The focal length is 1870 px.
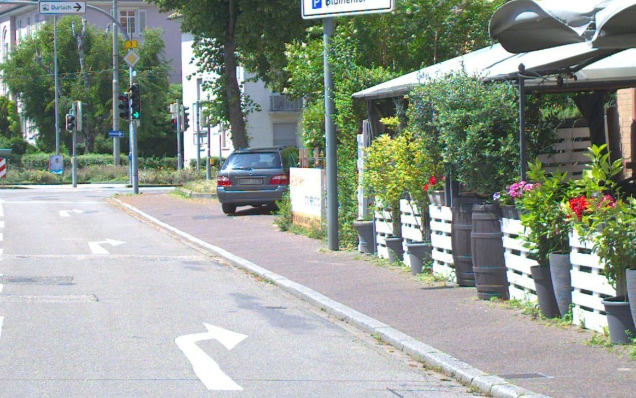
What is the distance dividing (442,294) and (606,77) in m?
3.28

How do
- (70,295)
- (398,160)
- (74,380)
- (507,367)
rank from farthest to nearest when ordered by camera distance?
(398,160) > (70,295) > (507,367) > (74,380)

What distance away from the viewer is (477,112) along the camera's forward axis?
18.2 metres

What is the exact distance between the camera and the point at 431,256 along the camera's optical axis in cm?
2162

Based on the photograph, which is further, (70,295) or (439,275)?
(439,275)

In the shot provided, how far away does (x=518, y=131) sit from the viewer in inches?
712

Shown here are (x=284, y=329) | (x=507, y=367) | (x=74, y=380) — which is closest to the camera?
(x=74, y=380)

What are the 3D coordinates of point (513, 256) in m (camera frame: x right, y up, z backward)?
(1.89, -0.55, -18.19)

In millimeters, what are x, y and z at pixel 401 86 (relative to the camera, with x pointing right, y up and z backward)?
(1102, 1481, -24848)

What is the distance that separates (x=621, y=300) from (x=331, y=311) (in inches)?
159

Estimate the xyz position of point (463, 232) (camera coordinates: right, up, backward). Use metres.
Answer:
(1.62, -0.37, -20.89)

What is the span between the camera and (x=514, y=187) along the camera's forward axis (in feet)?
59.4

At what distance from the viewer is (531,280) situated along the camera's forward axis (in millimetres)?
17959

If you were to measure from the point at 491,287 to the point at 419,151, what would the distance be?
100 inches

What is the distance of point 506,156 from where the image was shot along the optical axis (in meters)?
18.0

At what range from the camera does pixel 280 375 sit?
1316 centimetres

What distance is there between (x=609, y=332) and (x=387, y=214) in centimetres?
847

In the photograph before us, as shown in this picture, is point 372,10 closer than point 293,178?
Yes

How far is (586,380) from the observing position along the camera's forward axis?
12840 mm

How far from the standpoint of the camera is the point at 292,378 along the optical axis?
42.7ft

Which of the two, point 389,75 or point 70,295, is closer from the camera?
point 70,295

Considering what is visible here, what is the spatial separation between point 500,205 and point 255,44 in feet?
118

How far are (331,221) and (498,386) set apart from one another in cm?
1814
